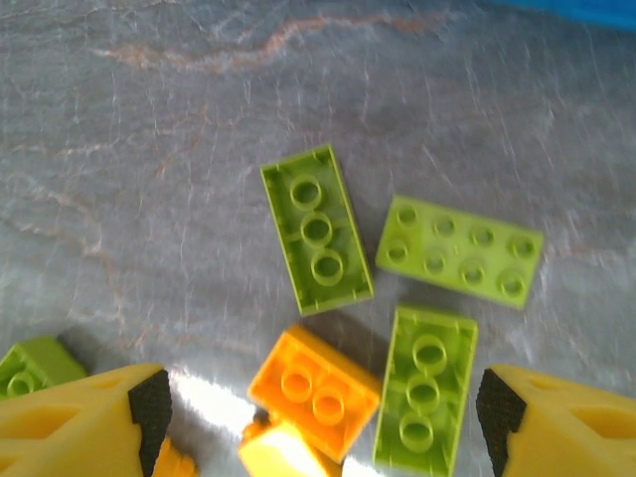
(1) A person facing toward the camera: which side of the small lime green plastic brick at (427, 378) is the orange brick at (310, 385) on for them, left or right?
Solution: right
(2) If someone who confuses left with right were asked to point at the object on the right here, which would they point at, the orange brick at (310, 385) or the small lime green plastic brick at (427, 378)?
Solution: the orange brick
